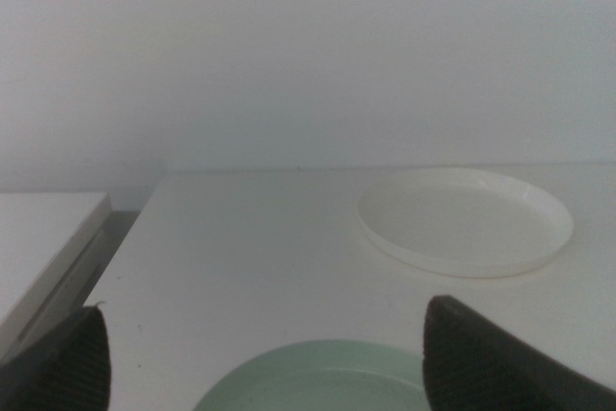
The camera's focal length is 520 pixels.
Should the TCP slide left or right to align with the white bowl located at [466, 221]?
Right
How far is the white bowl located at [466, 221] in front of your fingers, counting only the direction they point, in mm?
About 359 mm
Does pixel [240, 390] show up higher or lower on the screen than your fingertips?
Lower
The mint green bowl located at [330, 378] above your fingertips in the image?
No
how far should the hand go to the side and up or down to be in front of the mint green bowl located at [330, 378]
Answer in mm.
48 mm right, 159 mm down
